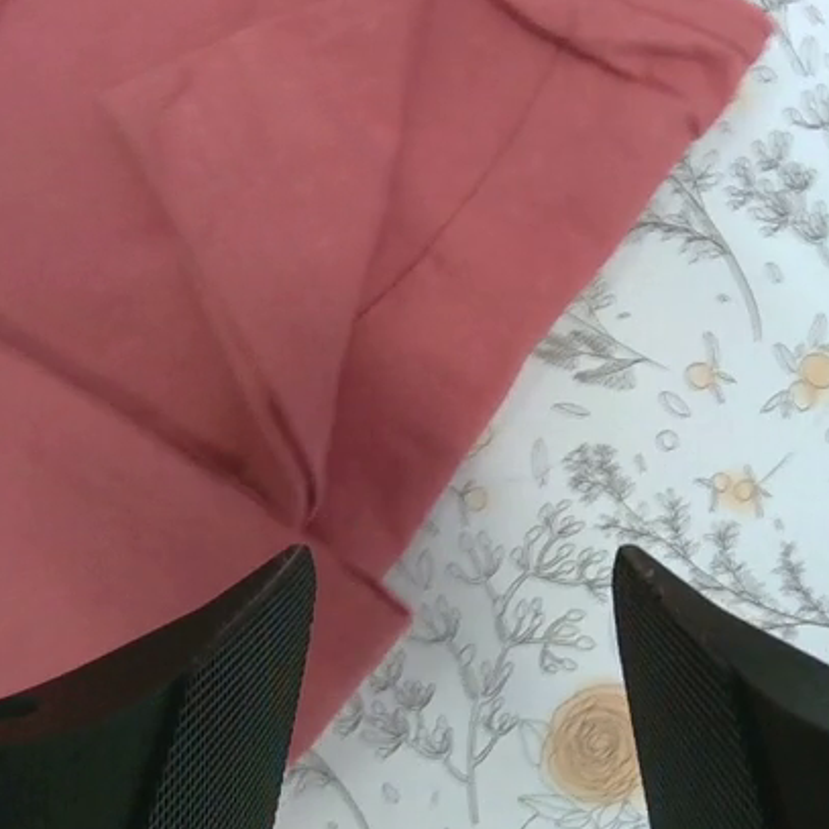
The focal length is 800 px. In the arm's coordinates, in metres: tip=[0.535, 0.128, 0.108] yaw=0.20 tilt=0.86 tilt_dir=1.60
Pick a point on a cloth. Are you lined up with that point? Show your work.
Cloth: pixel (180, 237)
Where the gripper would land if lowered straight down: (408, 519)
Gap right in the picture ≈ -0.061 m
Gap up in the picture ≈ 0.077 m
Picture right, in the arm's axes = (cos(yaw), sin(yaw)) = (cos(0.20), sin(0.20)) = (0.980, 0.199)
Picture up, in the arm's axes = (-sin(yaw), cos(yaw)) = (-0.199, 0.980)
Move = gap right * picture right + gap up * picture up = -0.061 * (0.980, 0.199) + 0.077 * (-0.199, 0.980) = (-0.075, 0.063) m
Target = tip + move = (0.535, 0.128) + (-0.075, 0.063) = (0.460, 0.191) m
Length of the move = sqrt((-0.075)^2 + 0.063^2) = 0.098 m
Lined up (within 0.02 m)? 0.098 >= 0.02, so no
